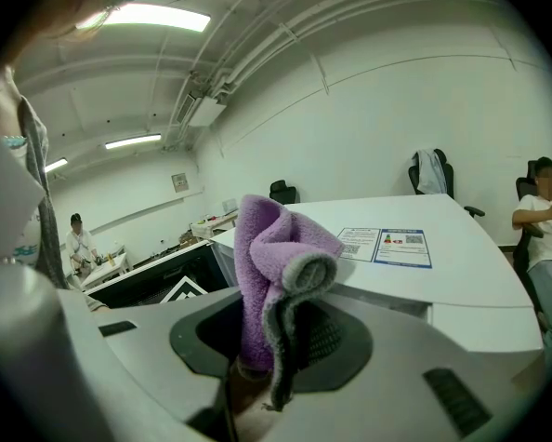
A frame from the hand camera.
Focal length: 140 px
Operator: Which is nearer in depth, the point at <176, 213> or the folded purple cloth at pixel <266, 253>?
Robot: I'd say the folded purple cloth at pixel <266, 253>.
Operator: farther from camera: the point at <210, 167> or the point at <275, 257>?
Robot: The point at <210, 167> is more distant.
Operator: Has the point at <185, 175> got more than 200 centimetres of space between it and the camera?
Robot: yes
Operator: Give an estimate of the distance between the point at <185, 175> and the folded purple cloth at pixel <266, 253>.
Robot: Approximately 516 centimetres.
Operator: How far is the point at <279, 250> from where the picture was taken?
Robot: It's 8 centimetres away.
Operator: Which would the camera see as farther away: the point at <382, 111> or the point at <204, 230>?
Robot: The point at <204, 230> is the farther one.
